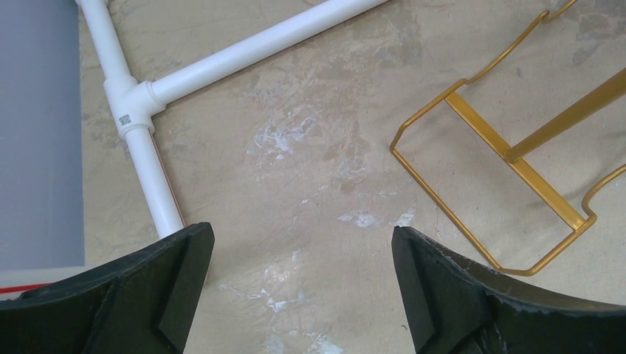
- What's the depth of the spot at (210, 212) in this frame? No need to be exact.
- Close to 13 inches.
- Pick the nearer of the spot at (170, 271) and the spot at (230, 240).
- Going with the spot at (170, 271).
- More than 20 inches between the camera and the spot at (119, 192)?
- No.
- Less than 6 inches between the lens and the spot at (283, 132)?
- No.
